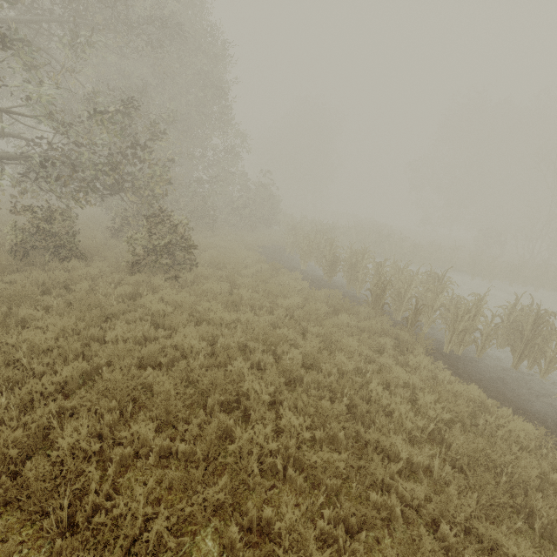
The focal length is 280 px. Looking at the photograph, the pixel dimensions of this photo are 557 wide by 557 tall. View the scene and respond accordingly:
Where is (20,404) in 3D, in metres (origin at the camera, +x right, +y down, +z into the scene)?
(-3.69, 1.80, 3.98)

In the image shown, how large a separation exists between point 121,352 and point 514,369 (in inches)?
393

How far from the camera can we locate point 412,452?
164 inches

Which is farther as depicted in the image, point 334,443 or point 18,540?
point 334,443

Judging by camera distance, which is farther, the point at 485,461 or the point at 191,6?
the point at 191,6

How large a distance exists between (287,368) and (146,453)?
2.86 metres

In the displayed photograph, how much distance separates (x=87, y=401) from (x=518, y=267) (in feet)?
74.8

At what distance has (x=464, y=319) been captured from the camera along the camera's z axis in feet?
25.4

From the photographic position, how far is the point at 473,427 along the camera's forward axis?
17.3 ft

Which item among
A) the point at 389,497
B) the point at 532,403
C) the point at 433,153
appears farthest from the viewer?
the point at 433,153

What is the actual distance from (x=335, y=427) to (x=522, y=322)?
22.5ft

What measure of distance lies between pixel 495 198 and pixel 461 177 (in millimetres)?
5271

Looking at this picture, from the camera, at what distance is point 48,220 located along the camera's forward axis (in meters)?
9.17

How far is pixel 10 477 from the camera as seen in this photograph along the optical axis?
333 cm

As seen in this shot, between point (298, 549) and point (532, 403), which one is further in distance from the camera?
point (532, 403)

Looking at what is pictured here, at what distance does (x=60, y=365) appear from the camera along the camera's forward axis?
4.83 meters

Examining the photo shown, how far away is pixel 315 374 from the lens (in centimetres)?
545

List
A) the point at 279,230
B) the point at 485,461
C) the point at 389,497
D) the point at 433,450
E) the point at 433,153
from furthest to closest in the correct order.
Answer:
the point at 433,153, the point at 279,230, the point at 433,450, the point at 485,461, the point at 389,497

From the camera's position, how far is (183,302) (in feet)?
23.9

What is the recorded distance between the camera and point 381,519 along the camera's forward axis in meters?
3.54

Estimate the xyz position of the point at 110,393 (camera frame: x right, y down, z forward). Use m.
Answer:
(-2.61, 1.80, 4.34)

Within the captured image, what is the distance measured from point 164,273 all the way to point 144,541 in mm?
8200
